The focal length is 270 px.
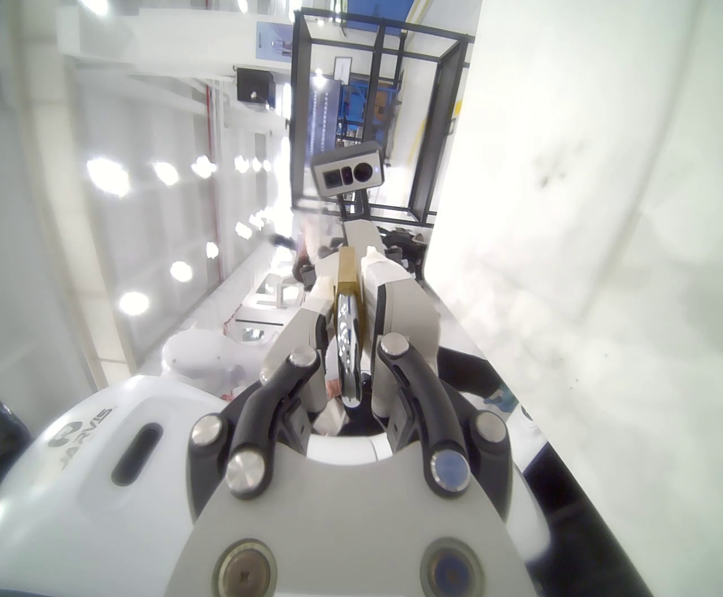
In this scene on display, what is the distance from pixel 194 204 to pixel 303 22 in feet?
16.03

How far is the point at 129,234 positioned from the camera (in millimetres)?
4078

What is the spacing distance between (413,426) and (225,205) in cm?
624.3

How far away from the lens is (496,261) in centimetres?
36.9

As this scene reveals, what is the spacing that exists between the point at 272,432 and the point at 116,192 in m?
5.30

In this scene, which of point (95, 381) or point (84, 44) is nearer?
point (84, 44)

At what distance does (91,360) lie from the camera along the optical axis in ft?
13.37

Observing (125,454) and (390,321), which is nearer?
(390,321)

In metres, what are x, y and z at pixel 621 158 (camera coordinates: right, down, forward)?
(0.212, -0.103, 0.200)

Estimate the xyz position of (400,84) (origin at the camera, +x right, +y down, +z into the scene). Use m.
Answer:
(0.646, -3.024, 3.952)

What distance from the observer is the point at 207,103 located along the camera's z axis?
468.9 cm

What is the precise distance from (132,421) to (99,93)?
16.938 ft

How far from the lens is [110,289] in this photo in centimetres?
394.9

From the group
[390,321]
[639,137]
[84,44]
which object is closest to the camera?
[390,321]

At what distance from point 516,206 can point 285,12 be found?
17.571 feet

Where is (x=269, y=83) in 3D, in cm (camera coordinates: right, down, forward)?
(-133.6, -308.9, 399.7)

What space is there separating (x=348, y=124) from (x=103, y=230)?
3913mm

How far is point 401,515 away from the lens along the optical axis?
0.05 meters

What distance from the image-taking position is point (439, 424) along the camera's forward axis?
67 millimetres

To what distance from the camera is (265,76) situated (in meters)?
3.95

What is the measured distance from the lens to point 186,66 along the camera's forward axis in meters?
3.58

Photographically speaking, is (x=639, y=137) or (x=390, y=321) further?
(x=639, y=137)

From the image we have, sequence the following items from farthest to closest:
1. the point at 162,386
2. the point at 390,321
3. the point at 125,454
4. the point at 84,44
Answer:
1. the point at 84,44
2. the point at 162,386
3. the point at 125,454
4. the point at 390,321
